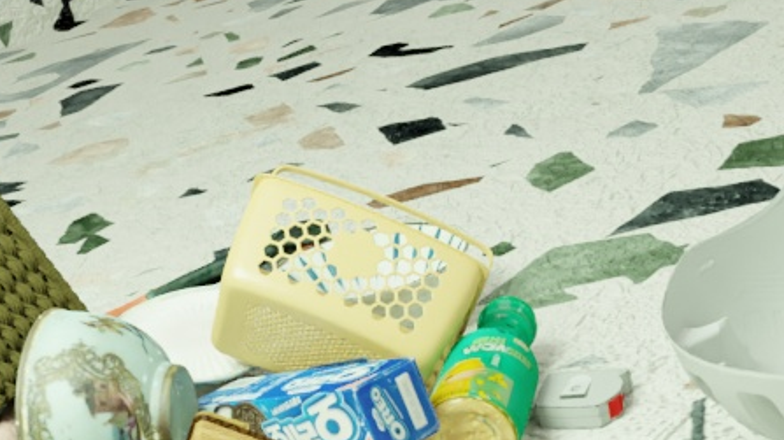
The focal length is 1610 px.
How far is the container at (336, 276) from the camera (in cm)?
119.0
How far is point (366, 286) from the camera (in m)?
1.309
